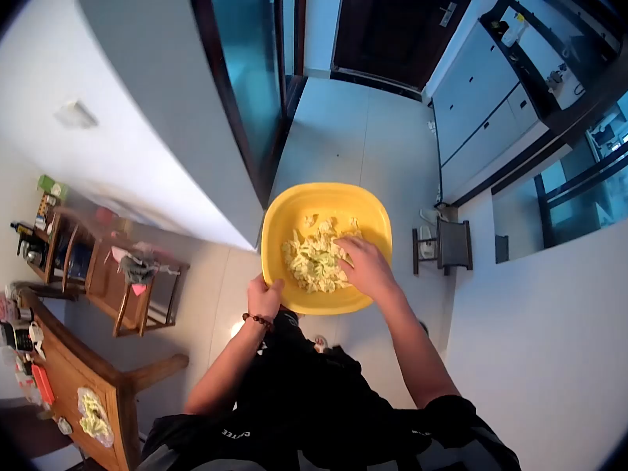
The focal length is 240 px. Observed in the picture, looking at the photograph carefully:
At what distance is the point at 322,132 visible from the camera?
5.938 feet

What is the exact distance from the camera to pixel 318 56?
67.32 inches

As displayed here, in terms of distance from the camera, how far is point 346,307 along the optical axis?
493 mm

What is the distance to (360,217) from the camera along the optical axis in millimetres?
590

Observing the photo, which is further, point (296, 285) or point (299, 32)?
point (299, 32)

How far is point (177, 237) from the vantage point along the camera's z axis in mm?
1694

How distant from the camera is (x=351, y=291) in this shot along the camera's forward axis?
555 mm

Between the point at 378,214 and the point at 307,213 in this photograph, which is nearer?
the point at 378,214

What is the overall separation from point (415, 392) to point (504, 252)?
137.8 centimetres

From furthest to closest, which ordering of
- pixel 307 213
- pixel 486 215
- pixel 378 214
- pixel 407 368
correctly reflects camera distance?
pixel 486 215
pixel 307 213
pixel 378 214
pixel 407 368

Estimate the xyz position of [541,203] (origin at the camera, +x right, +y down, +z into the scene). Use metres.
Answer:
(2.326, -0.314, 1.626)

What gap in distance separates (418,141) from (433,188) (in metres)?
0.450

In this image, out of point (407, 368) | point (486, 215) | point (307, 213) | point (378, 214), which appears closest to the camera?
point (407, 368)

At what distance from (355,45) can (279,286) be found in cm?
232.3

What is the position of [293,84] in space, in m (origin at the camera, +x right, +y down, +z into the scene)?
(-0.192, -1.349, 1.855)

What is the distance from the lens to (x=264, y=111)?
136.0cm

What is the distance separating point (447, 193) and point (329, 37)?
1.593 meters

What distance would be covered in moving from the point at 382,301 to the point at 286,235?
0.884 ft

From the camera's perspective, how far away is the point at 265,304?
42.9cm

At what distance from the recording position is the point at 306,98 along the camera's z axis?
188.4 cm

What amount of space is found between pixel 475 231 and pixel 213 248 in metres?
1.767

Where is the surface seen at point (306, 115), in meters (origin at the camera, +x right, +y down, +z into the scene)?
(-0.065, -0.998, 1.842)
